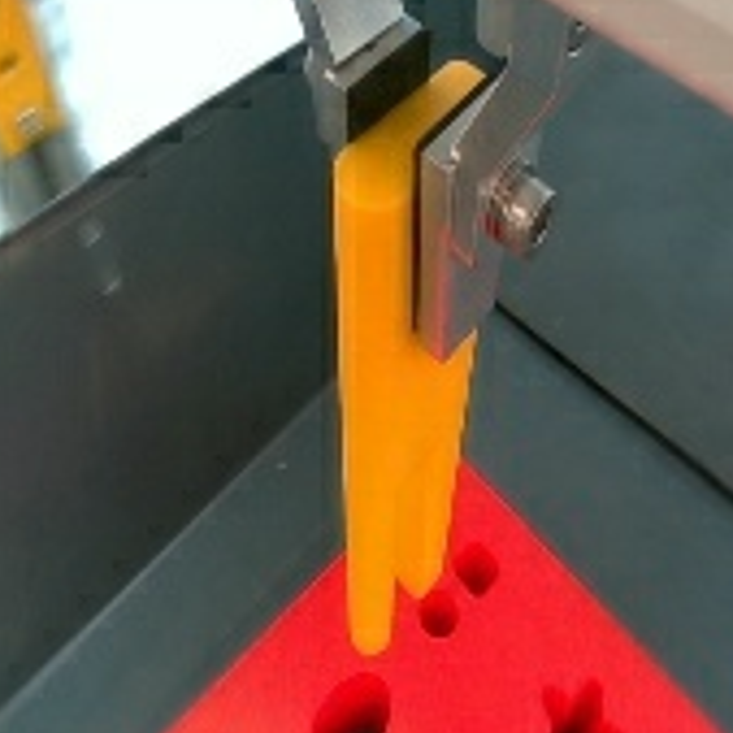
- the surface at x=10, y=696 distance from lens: 0.332 metres.
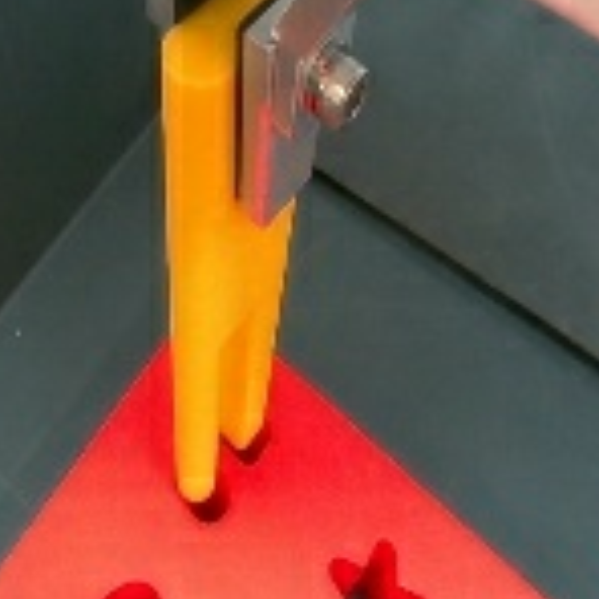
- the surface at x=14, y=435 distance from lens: 0.293 metres.
